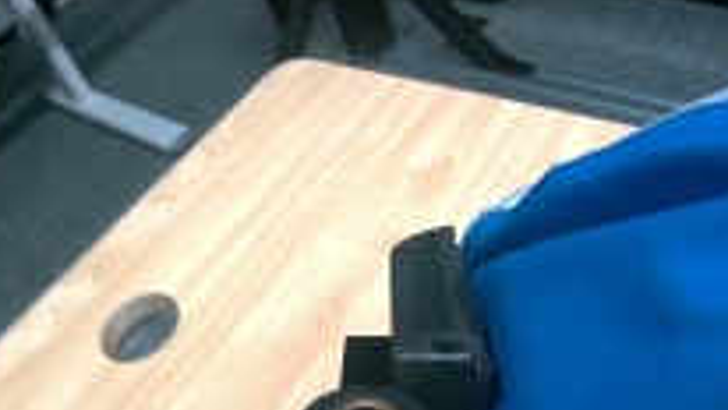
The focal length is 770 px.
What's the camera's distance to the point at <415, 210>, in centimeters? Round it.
46 centimeters
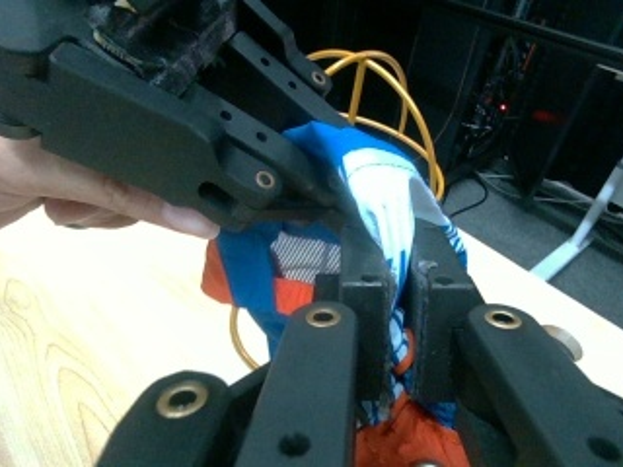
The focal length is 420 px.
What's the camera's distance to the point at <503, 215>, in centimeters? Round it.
180 centimeters
